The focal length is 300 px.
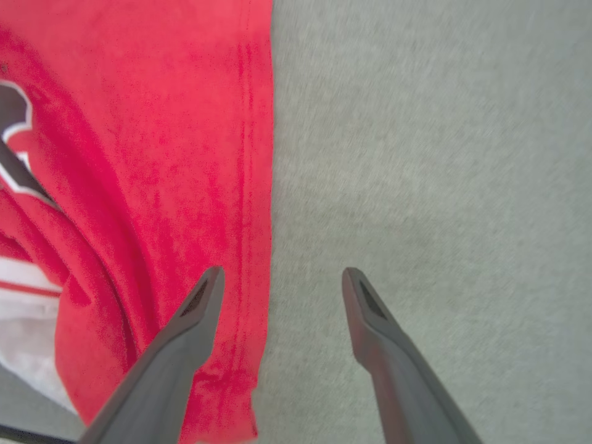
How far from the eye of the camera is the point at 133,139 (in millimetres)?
167

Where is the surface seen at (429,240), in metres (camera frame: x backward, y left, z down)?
(-0.201, -0.086, 0.012)

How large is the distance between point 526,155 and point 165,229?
0.24 meters

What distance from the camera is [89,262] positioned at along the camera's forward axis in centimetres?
14.2

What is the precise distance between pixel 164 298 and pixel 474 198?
0.20 meters

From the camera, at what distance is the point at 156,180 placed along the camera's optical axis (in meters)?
0.17

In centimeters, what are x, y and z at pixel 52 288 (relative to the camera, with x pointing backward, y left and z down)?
(-14.4, 12.5, 3.4)

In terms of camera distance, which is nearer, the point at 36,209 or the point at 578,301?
the point at 36,209

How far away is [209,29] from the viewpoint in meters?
0.18

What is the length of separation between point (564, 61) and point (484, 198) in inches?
5.24

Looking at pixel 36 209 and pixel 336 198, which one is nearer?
pixel 36 209

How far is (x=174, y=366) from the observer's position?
6.7 cm

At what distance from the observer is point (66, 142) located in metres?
0.16

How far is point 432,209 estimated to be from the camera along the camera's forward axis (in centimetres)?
20.3

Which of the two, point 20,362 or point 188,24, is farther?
point 188,24

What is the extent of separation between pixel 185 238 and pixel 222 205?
0.03 m

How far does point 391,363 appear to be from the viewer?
0.231 ft

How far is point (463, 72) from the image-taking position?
0.22 metres

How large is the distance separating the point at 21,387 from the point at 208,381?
0.12 m

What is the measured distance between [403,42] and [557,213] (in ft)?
0.52

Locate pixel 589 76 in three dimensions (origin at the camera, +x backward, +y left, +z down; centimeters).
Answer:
(-24.2, -22.6, -11.2)
